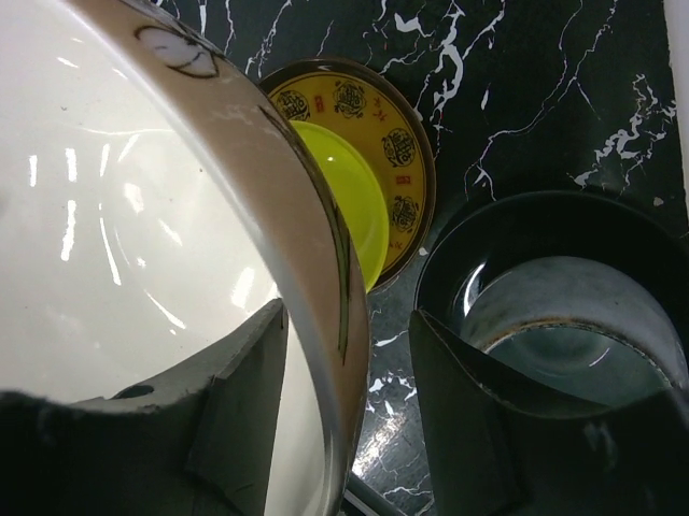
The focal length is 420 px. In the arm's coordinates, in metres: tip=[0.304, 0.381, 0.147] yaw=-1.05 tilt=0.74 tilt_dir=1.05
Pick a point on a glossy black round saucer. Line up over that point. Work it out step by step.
Glossy black round saucer: at (522, 228)
Where the gripper would land: (432, 246)
Error right in the image ≈ 0.052 m
Error up in the image ≈ 0.017 m
Image right, in the arm's axes = (cos(yaw), sin(yaw)) = (cos(-1.05), sin(-1.05)) = (0.498, -0.867)
Image up, in the arm's axes = (-sin(yaw), cos(yaw)) = (0.867, 0.498)
Move = error right × image right + error up × image up = 0.052 × (0.498, -0.867) + 0.017 × (0.867, 0.498) = (0.041, -0.037) m
Goal = tip + move = (0.304, 0.381) + (0.041, -0.037) = (0.345, 0.344) m
Distance to move = √(0.041² + (-0.037)²) = 0.055 m
Lined up before the move (within 0.02 m)? 0.055 ≥ 0.02, so no
